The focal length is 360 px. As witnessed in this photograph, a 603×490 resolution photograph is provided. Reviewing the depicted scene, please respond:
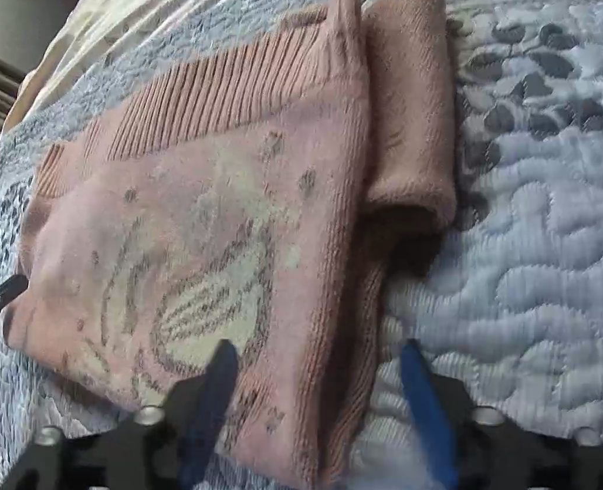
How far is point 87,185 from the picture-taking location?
0.936 ft

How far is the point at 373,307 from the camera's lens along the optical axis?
5.42 inches

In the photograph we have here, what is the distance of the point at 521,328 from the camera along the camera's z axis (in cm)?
10.8

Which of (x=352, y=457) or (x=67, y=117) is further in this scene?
(x=67, y=117)

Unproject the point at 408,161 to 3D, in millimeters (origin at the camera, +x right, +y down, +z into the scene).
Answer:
(42, -34, 136)

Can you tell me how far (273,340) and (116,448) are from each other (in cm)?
8.9

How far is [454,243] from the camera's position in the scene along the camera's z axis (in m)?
0.14

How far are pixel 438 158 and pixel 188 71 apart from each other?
0.664 ft

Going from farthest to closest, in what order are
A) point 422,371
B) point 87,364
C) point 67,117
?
point 67,117 → point 87,364 → point 422,371

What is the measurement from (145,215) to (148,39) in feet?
1.19

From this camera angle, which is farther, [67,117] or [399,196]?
[67,117]

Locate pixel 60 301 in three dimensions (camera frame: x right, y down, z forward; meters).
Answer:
(-0.218, 0.048, 0.269)

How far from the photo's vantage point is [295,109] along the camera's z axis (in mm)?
181

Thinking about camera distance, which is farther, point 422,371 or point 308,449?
point 308,449

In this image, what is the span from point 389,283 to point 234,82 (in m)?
0.16

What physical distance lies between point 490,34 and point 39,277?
44.1 centimetres

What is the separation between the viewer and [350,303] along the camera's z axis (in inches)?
5.48

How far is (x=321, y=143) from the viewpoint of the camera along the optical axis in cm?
16.6

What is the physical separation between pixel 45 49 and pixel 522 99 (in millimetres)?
1822

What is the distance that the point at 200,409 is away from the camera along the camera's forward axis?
0.08m

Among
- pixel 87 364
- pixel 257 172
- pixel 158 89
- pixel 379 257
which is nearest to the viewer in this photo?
pixel 379 257

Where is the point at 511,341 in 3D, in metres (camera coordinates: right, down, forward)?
(0.074, 0.033, 0.108)

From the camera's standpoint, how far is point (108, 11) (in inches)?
23.18
